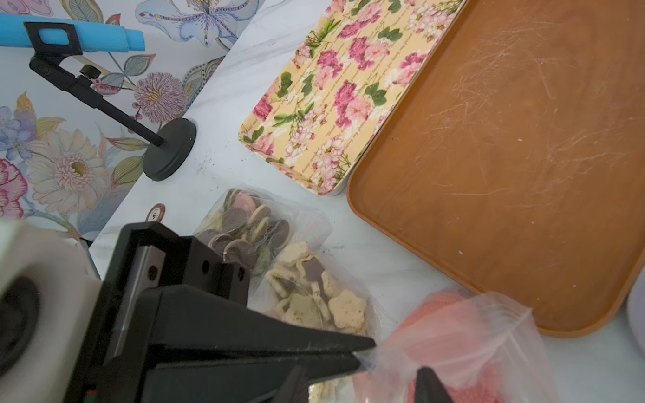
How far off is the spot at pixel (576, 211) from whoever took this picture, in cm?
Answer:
19.4 centimeters
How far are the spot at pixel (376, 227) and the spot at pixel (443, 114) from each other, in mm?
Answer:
123 millimeters
